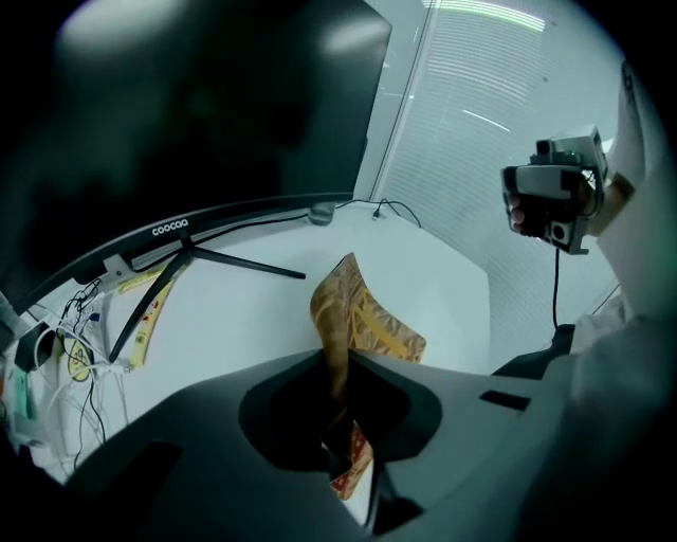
Question: Taking depth into account, what's the distance between pixel (302, 317) and pixel (380, 180)? Use millimeters. Digits only.
Answer: 721

Question: How far from pixel (330, 249) is pixel (395, 234)? Use millimeters. Digits only.
Answer: 254

Question: Figure out whether pixel (395, 234) or pixel (330, 249) is nearer the camera.
Answer: pixel (330, 249)

Question: How far does the camera sit from pixel (302, 317)? Use millimeters. Digits only.
Answer: 217

Question: Depth estimate for pixel (331, 180), please. Use millimeters. Digits only.
Answer: 259

Question: What's the range from the camera to pixel (364, 141)? Use millimeters. Digits only.
Answer: 247

